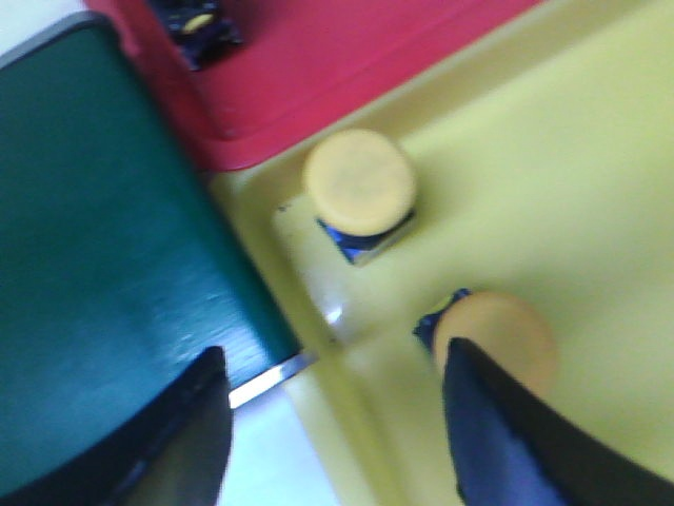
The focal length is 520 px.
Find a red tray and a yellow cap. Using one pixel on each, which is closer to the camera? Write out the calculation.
Red tray: pixel (314, 60), depth: about 27.0 cm
Yellow cap: pixel (359, 178), depth: about 17.9 cm
Comparison: 17.9 < 27.0
Closer: yellow cap
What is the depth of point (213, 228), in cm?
19.1
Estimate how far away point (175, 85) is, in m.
0.254
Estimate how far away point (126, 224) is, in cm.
18.9
